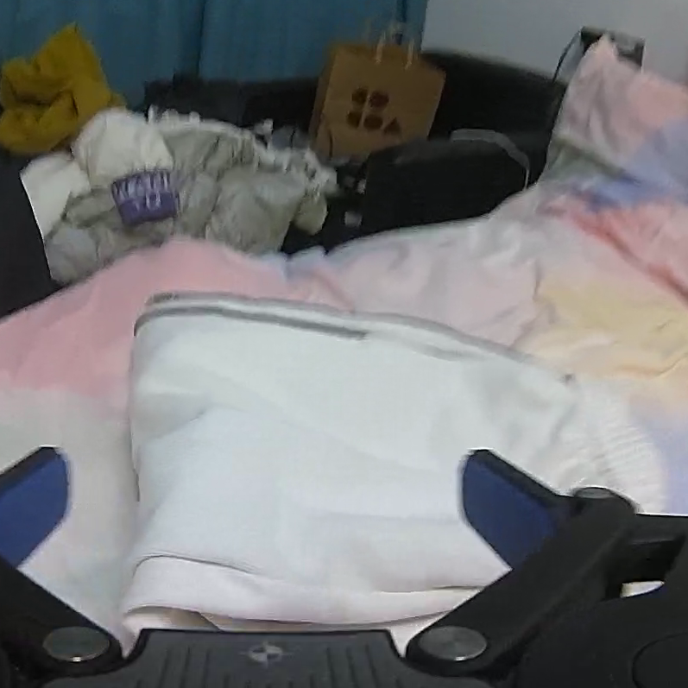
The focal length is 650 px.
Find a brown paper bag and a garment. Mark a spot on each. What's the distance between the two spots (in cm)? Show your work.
Brown paper bag: pixel (377, 96), depth ~ 159.4 cm
Garment: pixel (51, 91), depth ~ 107.4 cm
Gap in the image plane ~ 68.4 cm
Depth gap = 159.4 - 107.4 = 52.0 cm
Distance = sqrt(gap in the image plane**2 + depth gap**2) = sqrt(68.4**2 + 52.0**2) = 85.9 cm
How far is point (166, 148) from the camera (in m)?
1.088
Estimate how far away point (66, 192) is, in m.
1.016
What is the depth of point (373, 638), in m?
0.062
